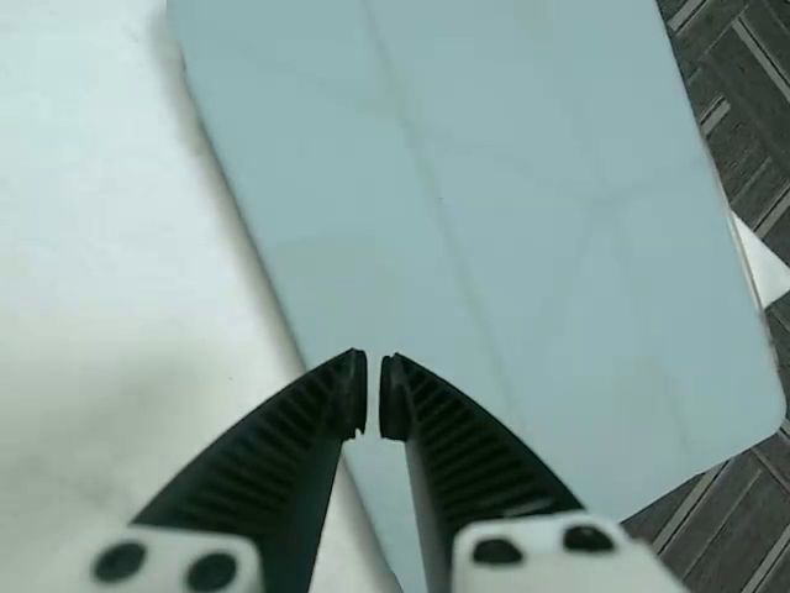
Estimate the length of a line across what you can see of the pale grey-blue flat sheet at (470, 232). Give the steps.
Real size ≈ 18.9 cm
Endpoints: (281, 301), (706, 148)
Size in pixels = √((706 − 281)² + (301 − 148)²) = 452 px
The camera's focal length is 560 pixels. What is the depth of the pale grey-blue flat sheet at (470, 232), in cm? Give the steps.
Depth = focal length × real size ÷ size in pixels = 560 × 18.9 ÷ 452 = 23.4 cm
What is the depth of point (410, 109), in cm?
21.2
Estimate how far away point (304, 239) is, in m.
0.20
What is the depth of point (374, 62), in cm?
20.9
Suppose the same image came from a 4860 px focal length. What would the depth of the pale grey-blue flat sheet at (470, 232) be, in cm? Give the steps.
Depth = focal length × real size ÷ size in pixels = 4860 × 18.9 ÷ 452 = 203.2 cm
